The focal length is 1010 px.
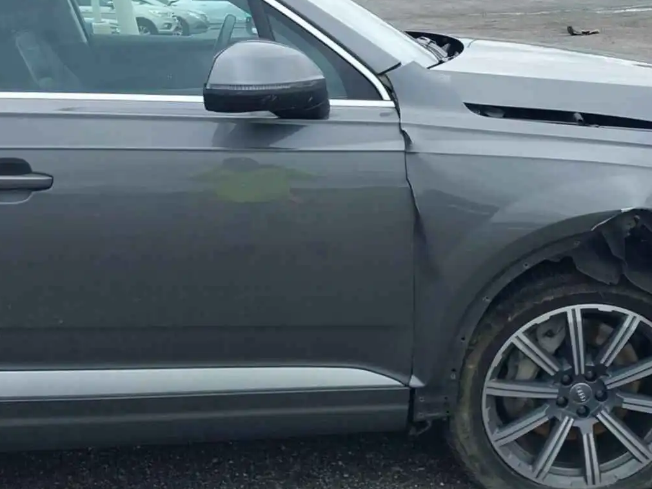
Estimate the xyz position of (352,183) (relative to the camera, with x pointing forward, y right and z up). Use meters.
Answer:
(2.77, 0.07, 0.17)

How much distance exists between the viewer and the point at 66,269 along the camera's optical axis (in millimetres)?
2766

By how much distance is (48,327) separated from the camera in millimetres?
2833

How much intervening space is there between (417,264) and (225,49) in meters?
0.80

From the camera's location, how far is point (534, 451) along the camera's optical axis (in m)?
3.15

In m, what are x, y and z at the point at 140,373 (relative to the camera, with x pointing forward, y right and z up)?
(2.90, -0.53, -0.37)

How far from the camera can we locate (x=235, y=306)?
112 inches

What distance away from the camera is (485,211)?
110 inches

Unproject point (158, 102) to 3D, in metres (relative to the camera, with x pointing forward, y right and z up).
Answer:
(2.80, -0.46, 0.39)

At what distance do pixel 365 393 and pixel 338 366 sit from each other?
0.37 feet

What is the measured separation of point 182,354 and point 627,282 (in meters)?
1.33

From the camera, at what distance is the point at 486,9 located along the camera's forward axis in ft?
86.8

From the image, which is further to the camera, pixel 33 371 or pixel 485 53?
pixel 485 53

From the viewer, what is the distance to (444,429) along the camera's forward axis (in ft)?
10.3

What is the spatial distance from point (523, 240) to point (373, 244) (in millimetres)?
425

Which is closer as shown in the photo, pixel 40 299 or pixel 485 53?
pixel 40 299

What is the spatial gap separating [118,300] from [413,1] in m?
29.8

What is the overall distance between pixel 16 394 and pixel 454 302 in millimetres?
1267

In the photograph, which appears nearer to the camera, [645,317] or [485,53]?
[645,317]

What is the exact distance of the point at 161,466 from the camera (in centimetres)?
344

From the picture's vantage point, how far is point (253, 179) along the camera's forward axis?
274cm
